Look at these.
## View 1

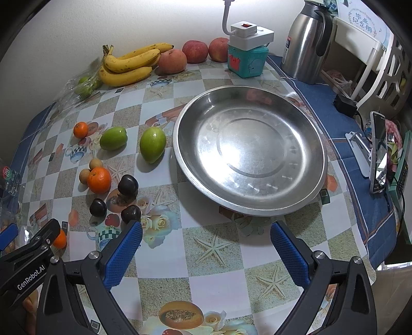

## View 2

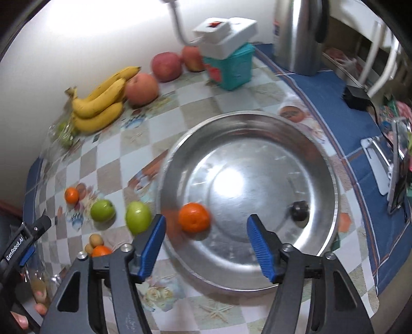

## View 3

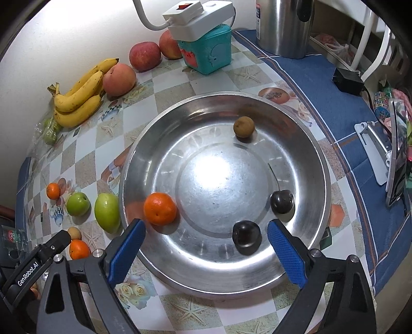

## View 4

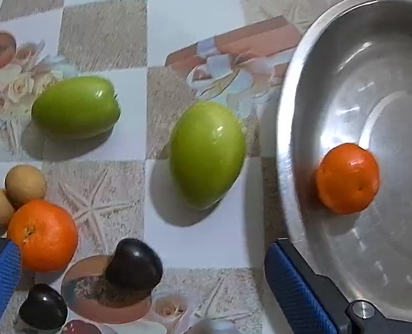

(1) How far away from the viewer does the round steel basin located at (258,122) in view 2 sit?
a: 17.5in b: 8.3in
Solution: b
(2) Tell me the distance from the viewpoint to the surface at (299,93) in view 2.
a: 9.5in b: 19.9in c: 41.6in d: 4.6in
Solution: a
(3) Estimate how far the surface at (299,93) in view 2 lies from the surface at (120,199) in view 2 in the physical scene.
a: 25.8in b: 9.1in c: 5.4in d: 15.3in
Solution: d
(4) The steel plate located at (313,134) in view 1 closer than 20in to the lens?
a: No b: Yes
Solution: b
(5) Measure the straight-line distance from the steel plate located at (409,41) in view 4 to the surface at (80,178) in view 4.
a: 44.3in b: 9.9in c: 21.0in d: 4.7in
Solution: b
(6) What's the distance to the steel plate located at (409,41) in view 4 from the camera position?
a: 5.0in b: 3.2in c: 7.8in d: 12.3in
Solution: c
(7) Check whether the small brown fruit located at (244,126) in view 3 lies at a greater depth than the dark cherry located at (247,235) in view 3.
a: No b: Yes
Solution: b
